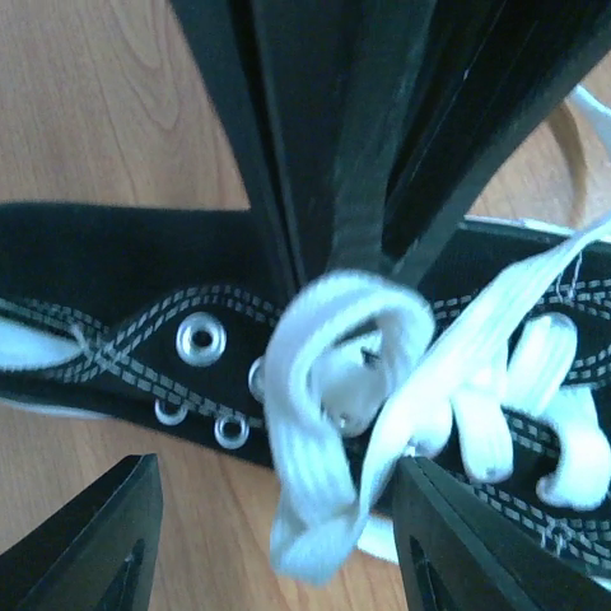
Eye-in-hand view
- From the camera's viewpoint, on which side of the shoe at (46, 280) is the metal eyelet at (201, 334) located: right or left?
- Right.
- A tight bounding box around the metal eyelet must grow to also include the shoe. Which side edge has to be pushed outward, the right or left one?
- Left.
